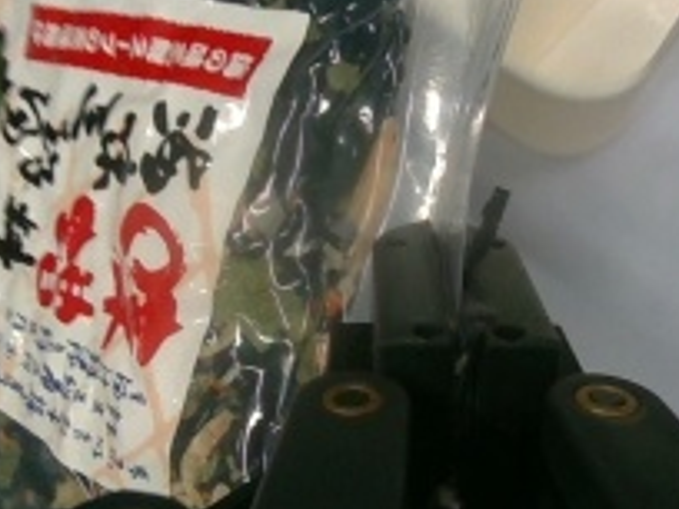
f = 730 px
Input: What's the depth to the spot at pixel (607, 71) in cm? Answer in JSON.
Output: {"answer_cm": 23.1}
Input: From where this photo was taken, how far away is the spot at pixel (574, 417) in cm? Answer in JSON.
Output: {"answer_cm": 6.9}
Input: Depth reading at the spot at pixel (487, 177) in cm? Answer in JSON.
Output: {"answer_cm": 22.8}
Input: Less than 10 centimetres between the lens and the spot at pixel (674, 261)? Answer in JSON.
Output: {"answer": false}
Input: How far would I have to move to get from the spot at pixel (654, 434) to the spot at pixel (487, 177) in a straight line in cm? Answer in JSON.
Output: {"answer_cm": 16.8}
